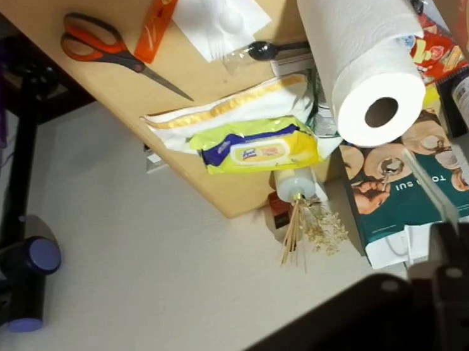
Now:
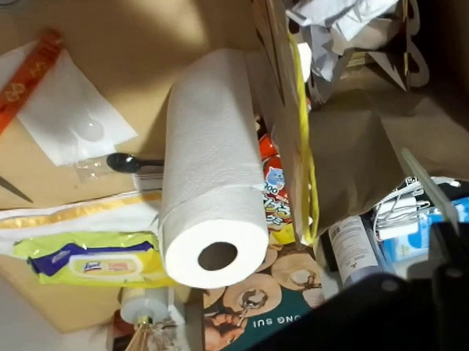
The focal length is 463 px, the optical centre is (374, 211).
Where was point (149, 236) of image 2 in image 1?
[293, 119]
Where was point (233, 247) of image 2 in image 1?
[394, 102]
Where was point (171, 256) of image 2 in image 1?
[342, 117]
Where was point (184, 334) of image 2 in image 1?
[329, 208]
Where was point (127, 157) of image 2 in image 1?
[265, 44]
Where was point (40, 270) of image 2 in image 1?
[209, 161]
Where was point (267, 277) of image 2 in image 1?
[400, 146]
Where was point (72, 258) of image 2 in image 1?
[232, 147]
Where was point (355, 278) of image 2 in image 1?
out of view
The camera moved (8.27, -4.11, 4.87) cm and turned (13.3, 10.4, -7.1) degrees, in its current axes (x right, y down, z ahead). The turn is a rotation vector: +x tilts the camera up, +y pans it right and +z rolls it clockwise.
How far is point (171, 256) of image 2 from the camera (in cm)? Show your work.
Match in image 1: (342, 117)
Lens distortion: small
With the camera's turn undone = (342, 117) rotated by (-13.3, -10.4, 7.1) degrees = (262, 216)
Disparity in x = 262 − 171 = 91 px
Pixels from centre = 262 − 374 = -112 px
Depth = (focal length × move right − pixels from centre × move ahead) ÷ disparity = (463 × 8.27 − (-112) × 4.87) ÷ 91 = (3829.01 − (-545.44)) ÷ 91 = 4374.45 ÷ 91 = 48.1 cm
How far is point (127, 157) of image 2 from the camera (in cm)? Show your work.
Match in image 1: (265, 44)
Lens distortion: small
With the camera's turn undone = (265, 44) rotated by (-13.3, -10.4, 7.1) degrees = (196, 135)
Disparity in x = 196 − 127 = 69 px
Pixels from centre = 196 − 374 = -178 px
Depth = (focal length × move right − pixels from centre × move ahead) ÷ disparity = (463 × 8.27 − (-178) × 4.87) ÷ 69 = (3829.01 − (-866.86)) ÷ 69 = 4695.87 ÷ 69 = 68.1 cm
